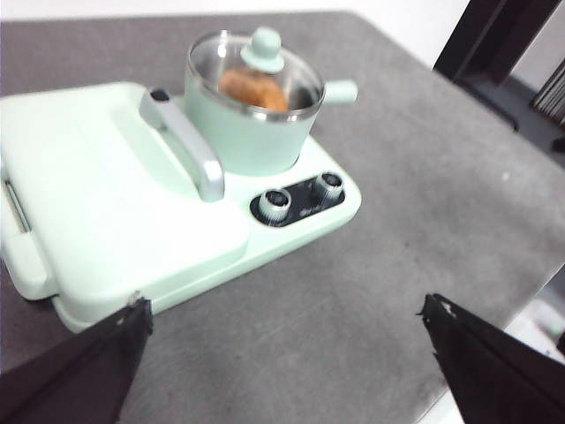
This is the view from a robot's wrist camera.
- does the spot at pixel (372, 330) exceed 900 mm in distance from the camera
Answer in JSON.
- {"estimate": false}
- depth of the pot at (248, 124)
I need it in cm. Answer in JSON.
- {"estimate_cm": 41.2}
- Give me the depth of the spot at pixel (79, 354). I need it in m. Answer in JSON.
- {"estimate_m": 0.088}
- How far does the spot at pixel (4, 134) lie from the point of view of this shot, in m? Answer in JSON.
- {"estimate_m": 0.366}
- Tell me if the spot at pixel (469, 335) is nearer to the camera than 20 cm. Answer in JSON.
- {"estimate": true}
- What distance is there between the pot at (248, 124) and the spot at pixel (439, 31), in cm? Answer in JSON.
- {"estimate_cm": 135.2}
